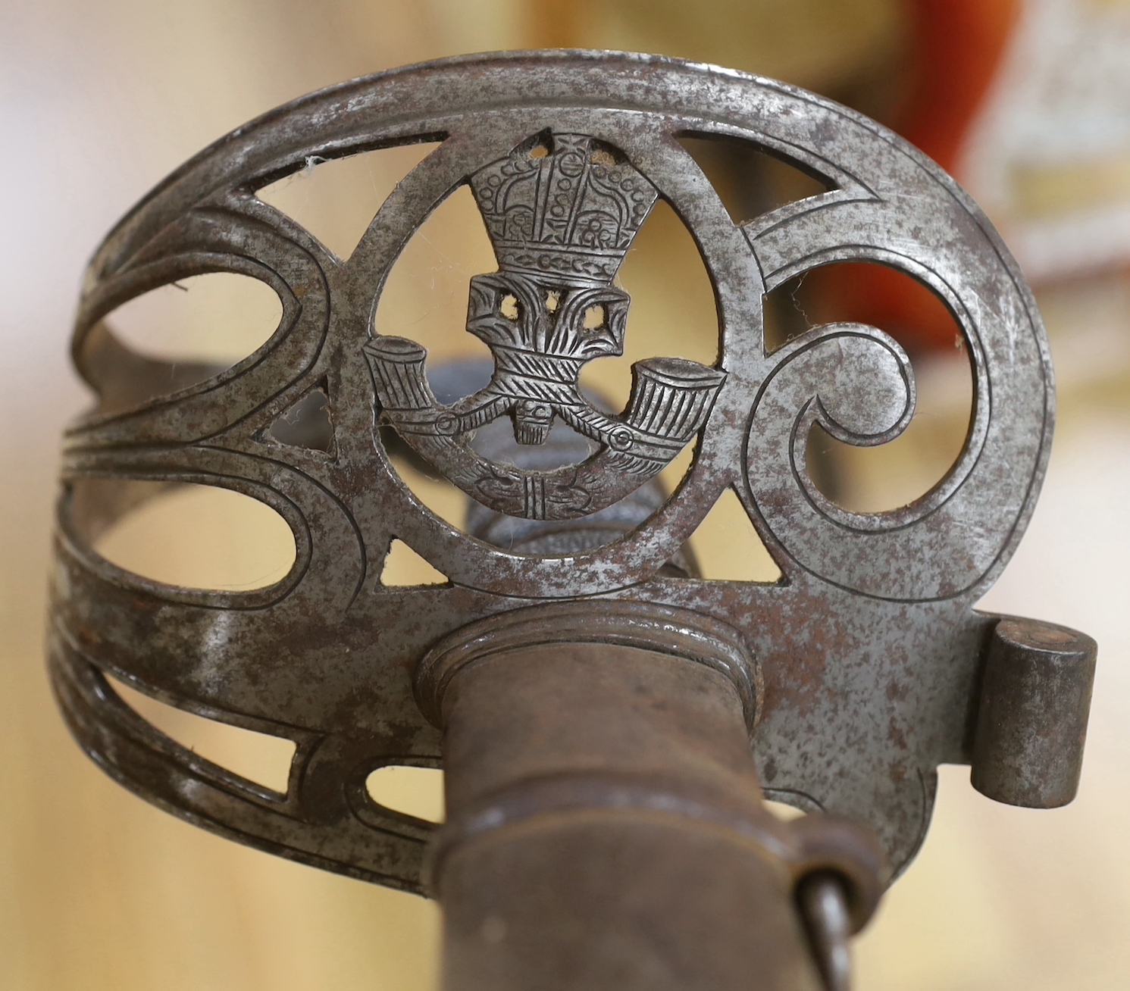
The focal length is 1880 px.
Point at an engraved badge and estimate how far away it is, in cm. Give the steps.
Pixel: (550, 338)
Edge pixels: (533, 517), (571, 135)
Size in pixels = √((571 - 533)² + (517 - 135)²) = 384 px
Physical size ≈ 4.1 cm
Depth = focal length × physical size / size in pixels = 1880 × 4.1 / 384 = 20.1 cm
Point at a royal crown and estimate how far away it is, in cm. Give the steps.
Pixel: (561, 208)
Edge pixels: (476, 199), (646, 217)
Size in pixels = √((646 - 476)² + (217 - 199)²) = 171 px
Physical size ≈ 1.8 cm
Depth = focal length × physical size / size in pixels = 1880 × 1.8 / 171 = 19.8 cm
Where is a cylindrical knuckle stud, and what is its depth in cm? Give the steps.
Pixel: (1033, 713)
Edge pixels: (1024, 806), (1044, 623)
Size in pixels = √((1044 - 1024)² + (806 - 623)²) = 184 px
Physical size ≈ 2.1 cm
Depth = focal length × physical size / size in pixels = 1880 × 2.1 / 184 = 21.5 cm
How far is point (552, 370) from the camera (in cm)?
20.1
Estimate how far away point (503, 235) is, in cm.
19.9
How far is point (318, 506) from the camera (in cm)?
20.6
